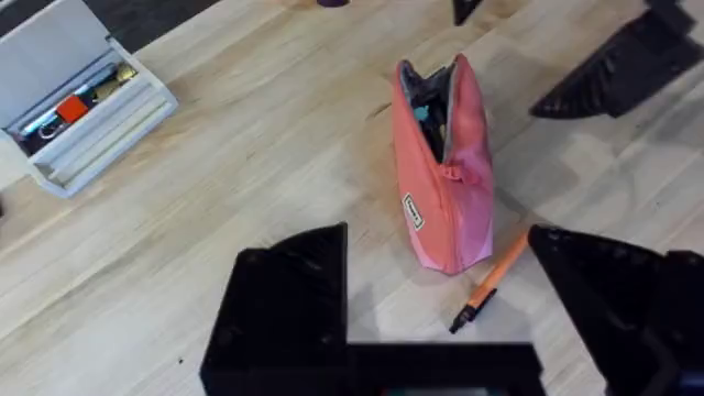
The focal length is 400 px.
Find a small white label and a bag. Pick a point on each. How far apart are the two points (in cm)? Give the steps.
Small white label: at (414, 215), depth ≈ 40.6 cm
Bag: at (441, 144), depth ≈ 42.2 cm
Difference across the image ≈ 8.0 cm
Depth difference = 42.2 - 40.6 = 1.6 cm
Distance = √(difference across the image² + depth difference²) = √(8.0² + 1.6²) = 8.2 cm
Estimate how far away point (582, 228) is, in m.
0.43
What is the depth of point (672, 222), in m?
0.42
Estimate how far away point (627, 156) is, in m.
0.45
